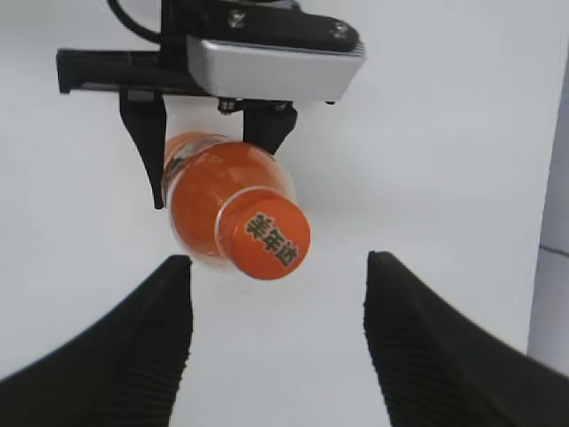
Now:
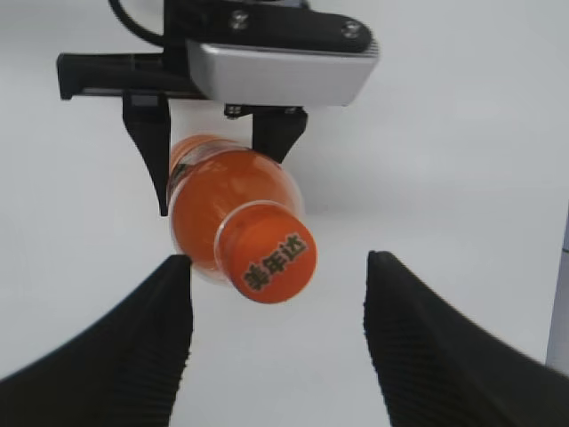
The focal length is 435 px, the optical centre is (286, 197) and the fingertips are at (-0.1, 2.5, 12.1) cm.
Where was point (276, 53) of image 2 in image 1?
[270, 50]
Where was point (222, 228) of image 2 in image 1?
[220, 214]
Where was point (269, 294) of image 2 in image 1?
[266, 270]
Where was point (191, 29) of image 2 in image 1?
[191, 26]
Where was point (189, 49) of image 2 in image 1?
[189, 45]
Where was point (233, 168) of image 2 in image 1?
[228, 159]
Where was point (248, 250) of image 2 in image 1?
[246, 230]
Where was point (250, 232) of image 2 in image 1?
[247, 214]
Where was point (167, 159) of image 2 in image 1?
[162, 153]
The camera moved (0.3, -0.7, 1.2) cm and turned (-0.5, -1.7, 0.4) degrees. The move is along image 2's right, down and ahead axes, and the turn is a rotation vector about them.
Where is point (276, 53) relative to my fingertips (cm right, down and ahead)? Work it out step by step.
In image 1: (270, 50)
Lens distortion: small
Without the rotation = (270, 50) rotated by (0.5, 1.7, -0.4) degrees = (282, 46)
Shift in y = 46 - 53 = -7 px, too small to triangulate
Depth ≈ 16.2 cm
Right of the camera = (x - centre x) · depth / focal length = (276 - 286) · 16.2 / 435 = -0.4 cm
Down from the camera = (y - centre y) · depth / focal length = (53 - 197) · 16.2 / 435 = -5.4 cm
From the fingertips = (right, down, depth) - fingertips = (-0.4, -5.4, 16.2) - (-0.1, 2.5, 12.1) = (-0.3, -7.9, 4.1) cm
Between the fingers? no
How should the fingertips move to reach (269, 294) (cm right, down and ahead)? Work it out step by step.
In image 1: (266, 270)
Lens distortion: small
Without the rotation = (266, 270) rotated by (0.5, 1.7, -0.4) degrees = (279, 266)
Shift in y = 266 - 294 = -28 px
Pixels from centre = 266 - 197 = 69 px
Depth = (focal length · move down - pixels from centre · move ahead) / shift = (435 · (-0.7) - 69 · 1.2) / (-28) = (-304.5 - 82.8) / (-28) = -387.3 / (-28) = 13.8 cm
Right of the camera = (x - centre x) · depth / focal length = (269 - 286) · 13.8 / 435 = -0.5 cm
Down from the camera = (y - centre y) · depth / focal length = (294 - 197) · 13.8 / 435 = 3.1 cm
From the fingertips = (right, down, depth) - fingertips = (-0.5, 3.1, 13.8) - (-0.1, 2.5, 12.1) = (-0.4, 0.6, 1.7) cm
Between the fingers? maybe
